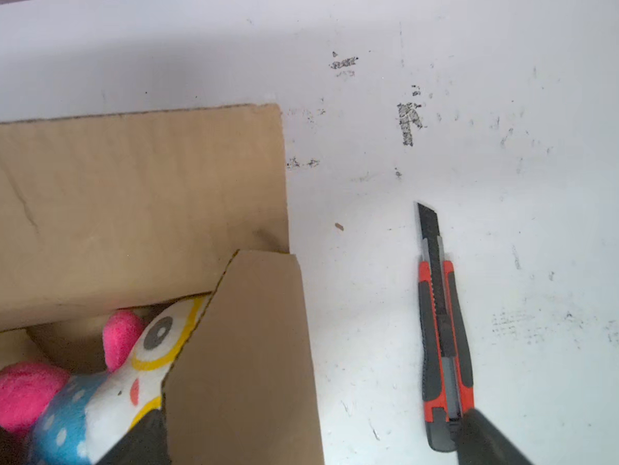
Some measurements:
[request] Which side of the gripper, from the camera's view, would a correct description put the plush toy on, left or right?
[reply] Left
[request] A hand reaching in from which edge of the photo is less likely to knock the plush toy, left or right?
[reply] Right
